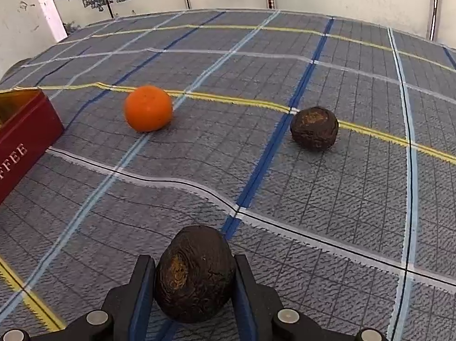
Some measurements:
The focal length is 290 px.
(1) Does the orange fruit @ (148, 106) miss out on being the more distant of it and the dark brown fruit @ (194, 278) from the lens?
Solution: No
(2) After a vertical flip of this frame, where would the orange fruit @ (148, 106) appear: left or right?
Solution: Left
